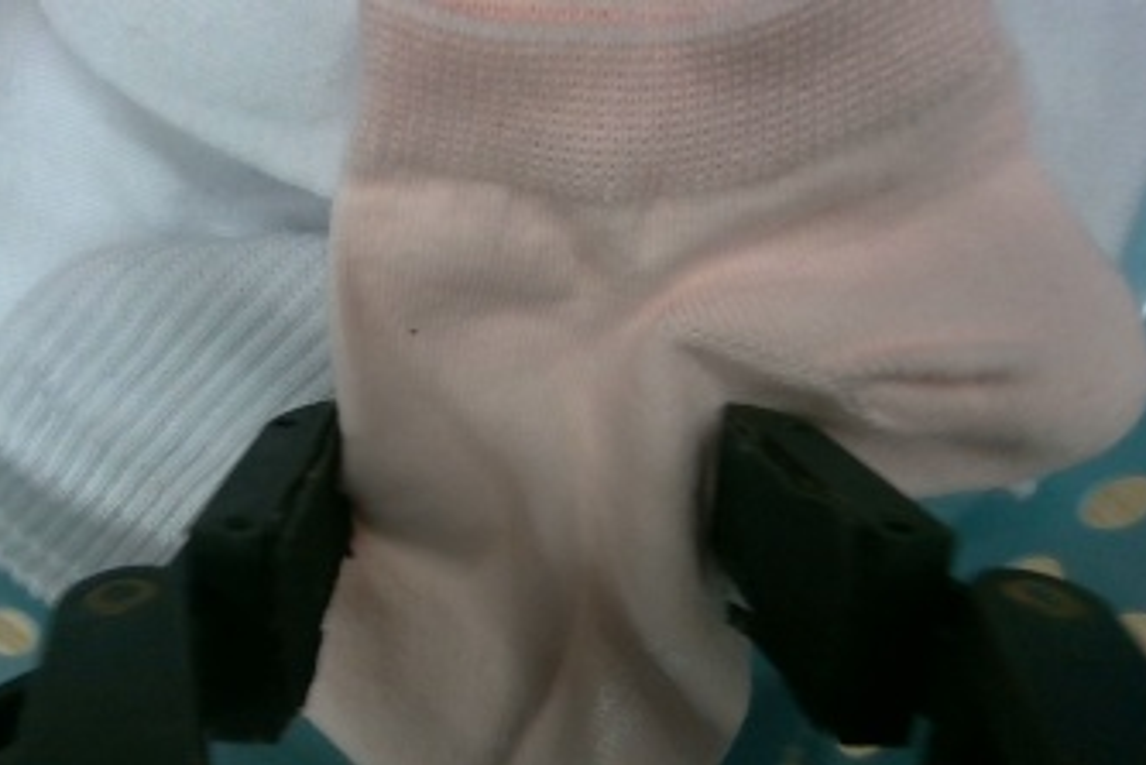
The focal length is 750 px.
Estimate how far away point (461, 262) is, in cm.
8.1
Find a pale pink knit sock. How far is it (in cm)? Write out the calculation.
Location: (694, 207)
Opposite edges: (344, 409), (1137, 409)
Size in pixels = 1137 - 344 = 793 px
Physical size ≈ 8.5 cm
Distance = focal length × physical size / size in pixels = 750 × 8.5 / 793 = 8.0 cm
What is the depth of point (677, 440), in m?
0.09
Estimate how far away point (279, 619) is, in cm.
6.9
